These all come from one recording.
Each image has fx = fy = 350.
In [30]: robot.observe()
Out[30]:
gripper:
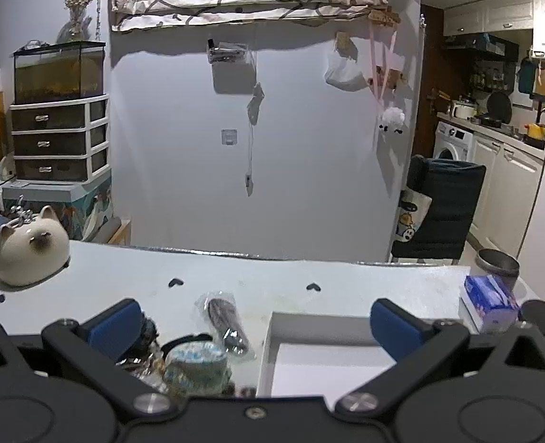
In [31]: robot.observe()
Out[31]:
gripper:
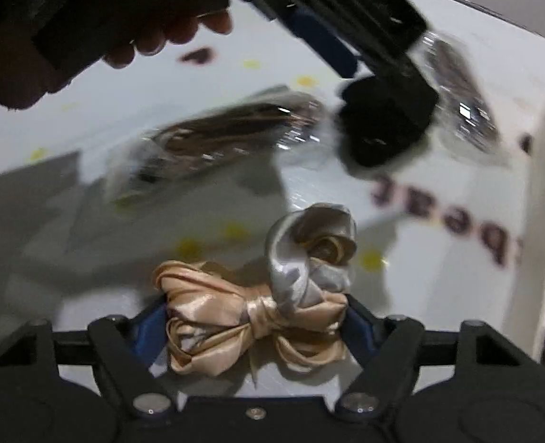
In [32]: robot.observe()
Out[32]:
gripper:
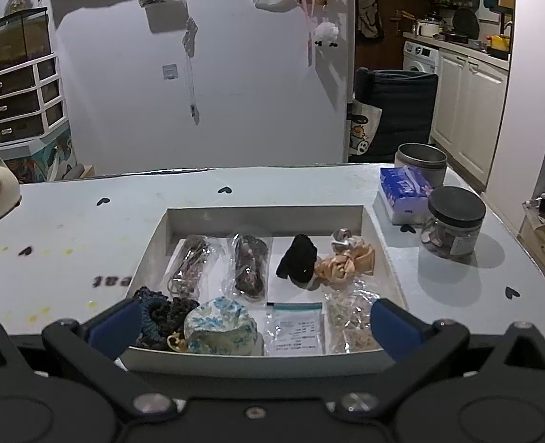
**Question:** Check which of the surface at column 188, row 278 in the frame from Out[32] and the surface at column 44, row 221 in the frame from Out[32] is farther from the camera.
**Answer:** The surface at column 44, row 221 in the frame from Out[32] is deeper.

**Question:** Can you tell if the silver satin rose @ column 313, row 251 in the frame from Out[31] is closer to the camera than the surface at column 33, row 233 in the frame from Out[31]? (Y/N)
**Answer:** Y

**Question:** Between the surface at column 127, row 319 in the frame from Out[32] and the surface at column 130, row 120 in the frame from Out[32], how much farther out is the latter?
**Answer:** by 1.186 meters

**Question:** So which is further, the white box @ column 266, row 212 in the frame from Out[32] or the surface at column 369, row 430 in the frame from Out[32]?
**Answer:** The white box @ column 266, row 212 in the frame from Out[32] is deeper.

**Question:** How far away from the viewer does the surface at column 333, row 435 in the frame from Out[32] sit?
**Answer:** Roughly 0.048 meters from the viewpoint.

